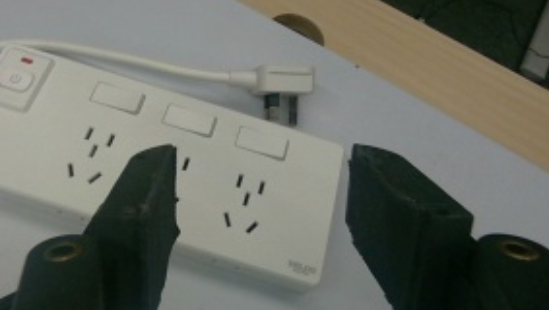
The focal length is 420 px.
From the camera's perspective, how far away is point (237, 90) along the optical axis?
28.5 centimetres

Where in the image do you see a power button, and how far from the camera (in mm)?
[16, 78], 225 mm

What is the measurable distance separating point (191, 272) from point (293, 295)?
0.194 ft

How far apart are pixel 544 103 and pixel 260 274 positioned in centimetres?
29.5

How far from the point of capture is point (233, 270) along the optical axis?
229 millimetres

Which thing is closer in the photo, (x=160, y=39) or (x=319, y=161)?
(x=319, y=161)

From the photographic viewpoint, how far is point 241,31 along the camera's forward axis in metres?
0.307

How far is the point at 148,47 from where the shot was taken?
28.5 cm

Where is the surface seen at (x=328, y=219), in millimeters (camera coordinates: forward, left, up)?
(237, -29, -36)

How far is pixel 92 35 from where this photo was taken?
27.9 cm

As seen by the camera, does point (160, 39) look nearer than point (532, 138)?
Yes

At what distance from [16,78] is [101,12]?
90 mm

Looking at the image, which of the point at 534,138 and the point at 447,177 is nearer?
the point at 447,177

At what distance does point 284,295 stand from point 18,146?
167 millimetres

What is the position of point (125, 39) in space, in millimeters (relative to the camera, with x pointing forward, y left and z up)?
(283, 104, 81)

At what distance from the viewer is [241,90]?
286 millimetres

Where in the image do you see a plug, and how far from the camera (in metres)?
(280, 86), 0.256 metres

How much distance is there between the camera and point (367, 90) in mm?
310

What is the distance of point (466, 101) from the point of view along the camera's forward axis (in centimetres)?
35.7
